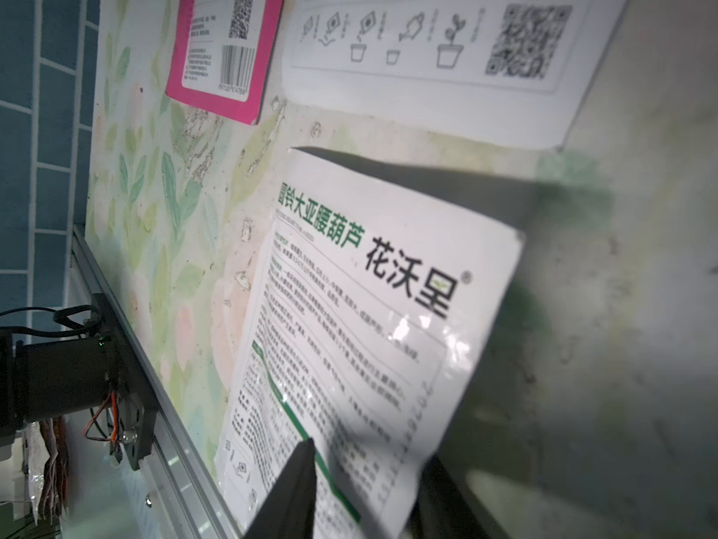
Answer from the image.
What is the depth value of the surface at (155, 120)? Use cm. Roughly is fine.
25 cm
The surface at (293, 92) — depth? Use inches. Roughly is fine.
5 in
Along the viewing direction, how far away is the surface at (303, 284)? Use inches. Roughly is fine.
5 in
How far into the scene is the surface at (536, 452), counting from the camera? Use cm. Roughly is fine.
8 cm
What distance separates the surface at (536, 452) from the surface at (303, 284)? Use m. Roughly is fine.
0.09 m
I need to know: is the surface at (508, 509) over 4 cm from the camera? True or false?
true
